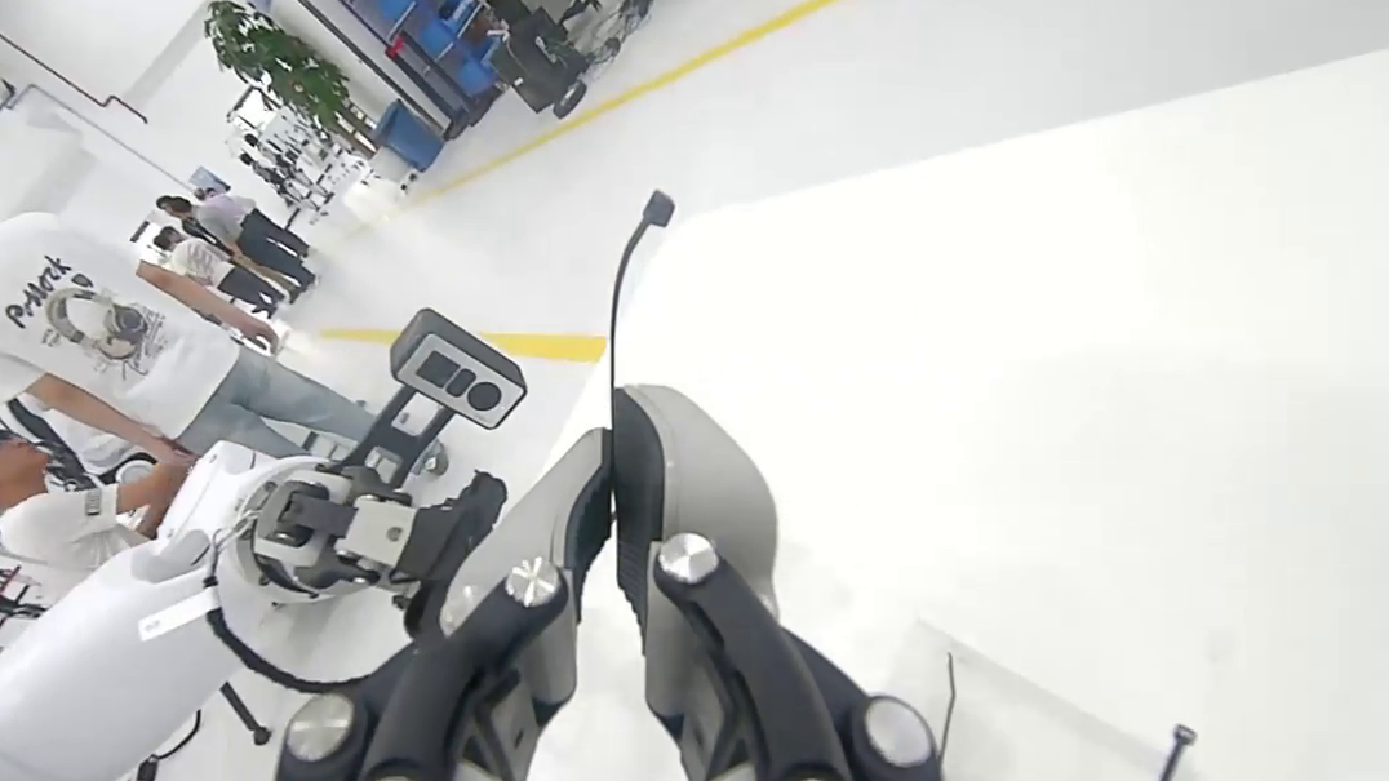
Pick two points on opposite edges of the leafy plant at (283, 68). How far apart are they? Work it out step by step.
Actual size ≈ 55.7 cm
Endpoints: (266, 94), (303, 41)
Size in the image = sqrt((303 - 266)^2 + (94 - 41)^2) = 65 px
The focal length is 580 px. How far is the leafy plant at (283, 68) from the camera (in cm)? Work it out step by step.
Depth = focal length * actual size / size in the image = 580 * 55.7 / 65 = 497.0 cm
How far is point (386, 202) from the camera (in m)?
5.592
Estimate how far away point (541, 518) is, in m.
0.100
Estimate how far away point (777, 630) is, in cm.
7.7
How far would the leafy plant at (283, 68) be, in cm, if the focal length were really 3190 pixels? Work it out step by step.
Depth = focal length * actual size / size in the image = 3190 * 55.7 / 65 = 2733.6 cm
